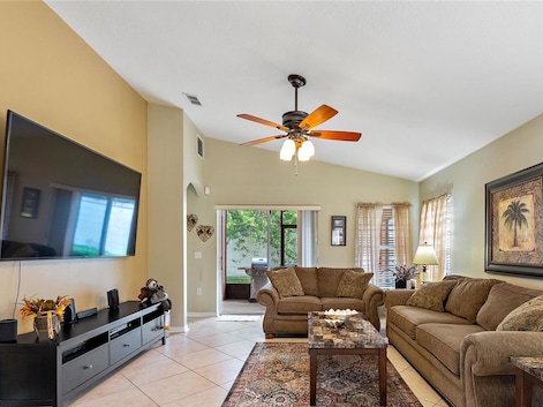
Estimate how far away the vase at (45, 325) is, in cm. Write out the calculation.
Endpoints: (51, 310), (51, 340)
True size ≈ 23.2 cm
Size in pixels = 340 - 310 = 30 px
Focal length ≈ 320 px
Distance from the camera = focal length · true size / size in pixels = 320 · 23.2 / 30 = 247.5 cm
